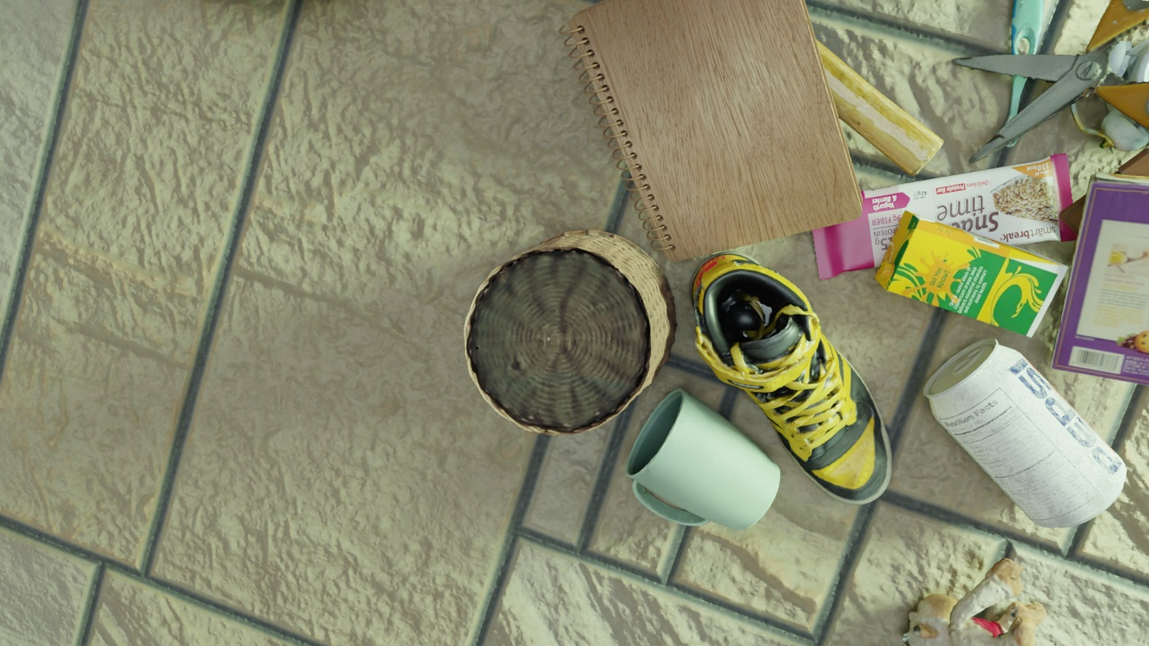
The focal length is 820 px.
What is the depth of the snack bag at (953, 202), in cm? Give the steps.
Edge pixels: (812, 235), (1071, 194)
Actual span ≈ 20.9 cm
Span in the image = √((1071 - 812)² + (235 - 194)²) = 262 px
Depth = focal length · actual span / span in the image = 820 · 20.9 / 262 = 65.4 cm
